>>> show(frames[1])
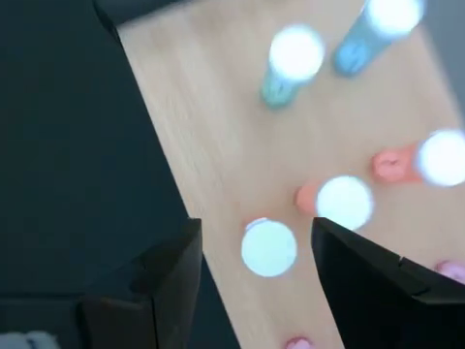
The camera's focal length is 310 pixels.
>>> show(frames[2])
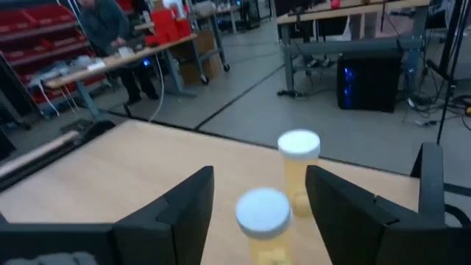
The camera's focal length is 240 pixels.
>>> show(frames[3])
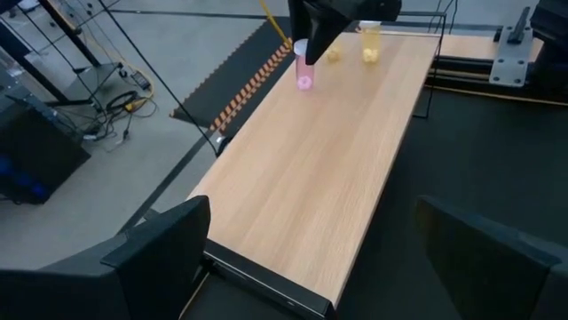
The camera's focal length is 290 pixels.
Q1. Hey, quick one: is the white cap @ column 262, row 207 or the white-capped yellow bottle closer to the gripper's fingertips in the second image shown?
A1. The white cap.

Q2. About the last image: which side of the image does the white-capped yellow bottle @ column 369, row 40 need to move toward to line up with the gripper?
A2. Left.

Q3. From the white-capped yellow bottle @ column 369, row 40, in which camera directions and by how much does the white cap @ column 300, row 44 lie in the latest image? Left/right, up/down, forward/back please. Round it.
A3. Left: 10cm, down: 3cm and back: 5cm.

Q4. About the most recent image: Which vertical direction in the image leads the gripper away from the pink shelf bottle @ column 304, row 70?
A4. Down.

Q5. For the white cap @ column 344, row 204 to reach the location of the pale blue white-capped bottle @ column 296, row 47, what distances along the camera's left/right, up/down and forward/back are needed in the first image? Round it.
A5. Left: 2cm, up: 8cm and forward: 0cm.

